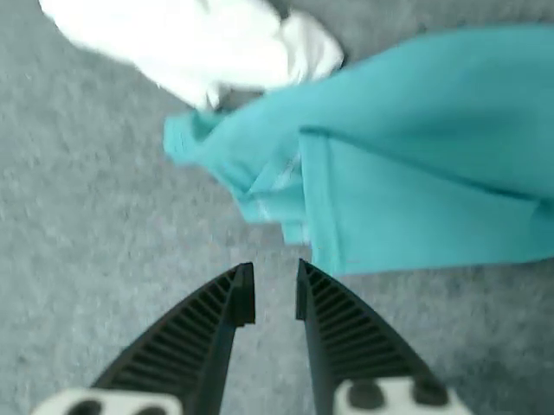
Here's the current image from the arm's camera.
Prompt: From this vantage point, how far off is the surface at column 505, row 285 in mm?
Response: about 244 millimeters

Prompt: Distance of the surface at column 538, row 218 from the lens in mm?
Response: about 231 millimeters

Prompt: Can you see whether the surface at column 21, row 57 or the surface at column 432, row 220 is farther from the camera?
Response: the surface at column 21, row 57

Prompt: Is the surface at column 499, row 66 in excess of 400 millimeters from the lens? (Y/N)
Response: N

Prompt: Measure the straight-line distance from the surface at column 432, row 220 to the surface at column 538, row 218. Give it in mm.
Response: about 62 millimeters

